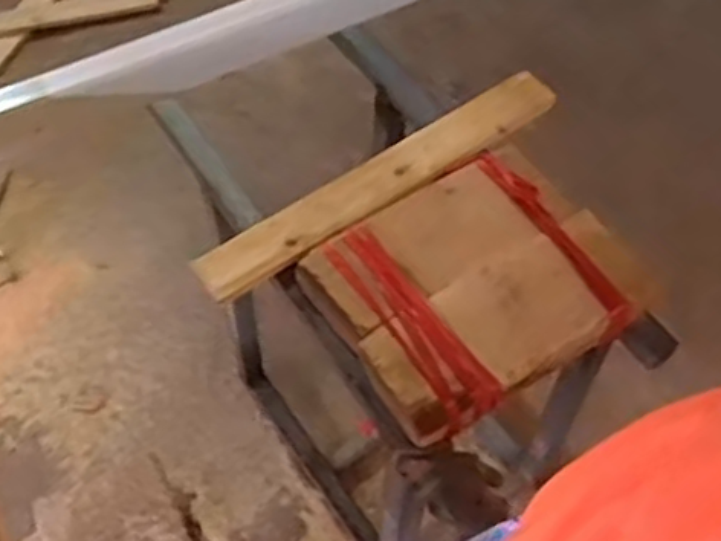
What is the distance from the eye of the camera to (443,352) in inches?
35.33

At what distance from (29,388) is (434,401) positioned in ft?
2.955

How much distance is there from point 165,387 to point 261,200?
57.5cm

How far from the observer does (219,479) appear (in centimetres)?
145.6

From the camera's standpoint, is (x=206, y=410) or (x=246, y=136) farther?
(x=246, y=136)

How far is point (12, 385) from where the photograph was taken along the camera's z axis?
60.88 inches

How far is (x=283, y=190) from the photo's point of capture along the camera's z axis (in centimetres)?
195.4

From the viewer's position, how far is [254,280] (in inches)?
39.47

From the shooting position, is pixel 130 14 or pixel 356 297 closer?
pixel 356 297

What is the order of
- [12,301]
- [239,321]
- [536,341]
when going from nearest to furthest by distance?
[536,341] < [239,321] < [12,301]

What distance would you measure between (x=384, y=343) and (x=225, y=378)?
72.1cm

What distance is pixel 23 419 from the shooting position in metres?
1.502

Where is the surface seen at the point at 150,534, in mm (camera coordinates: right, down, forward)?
(-265, 333, 1173)

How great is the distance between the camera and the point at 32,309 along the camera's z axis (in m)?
1.642

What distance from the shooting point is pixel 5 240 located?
1.622 metres

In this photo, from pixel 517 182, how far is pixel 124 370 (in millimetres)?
870

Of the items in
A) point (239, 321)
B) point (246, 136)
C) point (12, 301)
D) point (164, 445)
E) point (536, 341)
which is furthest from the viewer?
point (246, 136)

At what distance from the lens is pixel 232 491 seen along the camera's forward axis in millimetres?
1443

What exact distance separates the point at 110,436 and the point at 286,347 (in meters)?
0.312

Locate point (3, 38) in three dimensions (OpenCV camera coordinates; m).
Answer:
(-0.739, -0.480, 1.921)

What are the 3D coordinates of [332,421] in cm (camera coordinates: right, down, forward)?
(-4.5, 24.2, 149.5)

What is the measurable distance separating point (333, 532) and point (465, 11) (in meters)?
1.129
